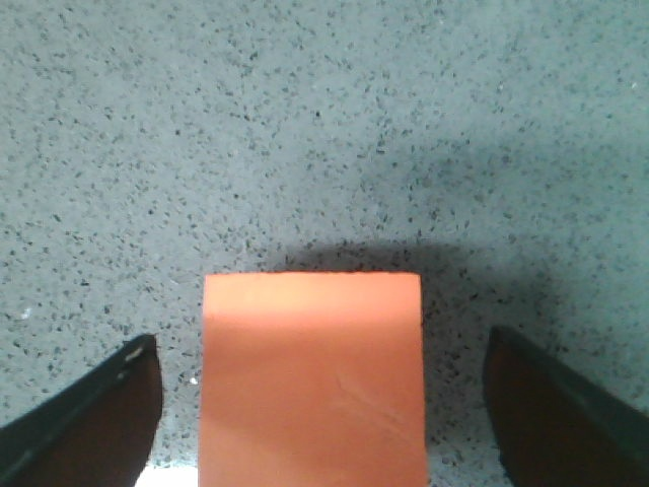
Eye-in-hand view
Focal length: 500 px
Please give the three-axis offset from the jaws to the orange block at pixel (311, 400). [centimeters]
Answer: Left: 0.5 centimetres, down: 1.6 centimetres, forward: 0.9 centimetres.
